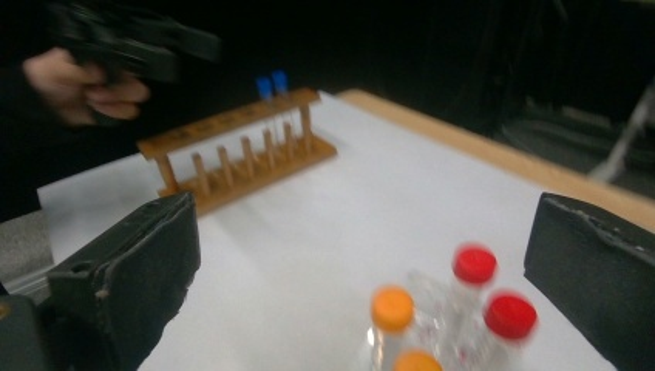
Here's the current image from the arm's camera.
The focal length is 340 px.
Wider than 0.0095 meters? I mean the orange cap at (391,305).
yes
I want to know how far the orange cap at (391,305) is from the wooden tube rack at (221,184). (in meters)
approx 0.318 meters
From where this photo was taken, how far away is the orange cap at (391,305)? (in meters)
It's 0.161 meters away.
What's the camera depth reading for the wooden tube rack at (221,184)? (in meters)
Somewhere near 0.427 meters.
